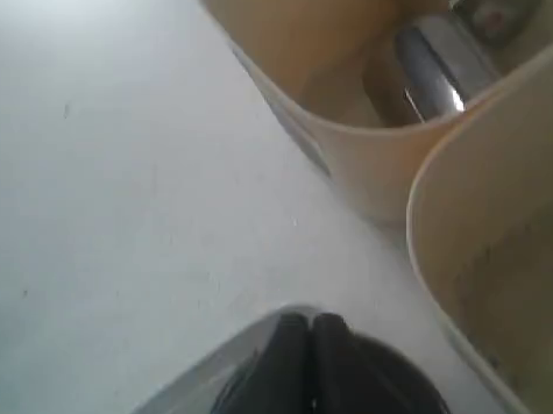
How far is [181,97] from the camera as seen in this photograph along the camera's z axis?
400 mm

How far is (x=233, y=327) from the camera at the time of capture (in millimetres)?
337

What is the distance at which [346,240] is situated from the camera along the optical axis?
33.9 centimetres

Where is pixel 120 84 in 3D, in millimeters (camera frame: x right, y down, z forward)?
(-111, -88, 417)

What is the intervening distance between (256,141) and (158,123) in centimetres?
7.3

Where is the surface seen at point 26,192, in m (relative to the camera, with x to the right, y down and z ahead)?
(-0.173, -0.010, 0.406)

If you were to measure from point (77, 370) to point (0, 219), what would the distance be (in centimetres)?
12.4

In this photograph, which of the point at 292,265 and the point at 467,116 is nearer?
the point at 467,116

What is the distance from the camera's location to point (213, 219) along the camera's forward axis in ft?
1.20

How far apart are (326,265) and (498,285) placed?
0.10 metres

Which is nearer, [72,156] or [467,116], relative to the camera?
[467,116]

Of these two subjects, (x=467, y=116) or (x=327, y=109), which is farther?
(x=327, y=109)

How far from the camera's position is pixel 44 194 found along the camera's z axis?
1.316 ft

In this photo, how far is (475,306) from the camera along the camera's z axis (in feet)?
1.02

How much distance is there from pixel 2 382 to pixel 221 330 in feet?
0.47

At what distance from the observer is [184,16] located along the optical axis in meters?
0.42

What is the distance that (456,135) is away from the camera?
21.9 centimetres

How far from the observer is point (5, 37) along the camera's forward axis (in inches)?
18.13

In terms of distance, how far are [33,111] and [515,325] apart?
355 mm

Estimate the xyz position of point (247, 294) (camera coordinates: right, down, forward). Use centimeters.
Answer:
(-1.7, 5.2, 34.2)

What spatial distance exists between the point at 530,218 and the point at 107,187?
26.6 cm
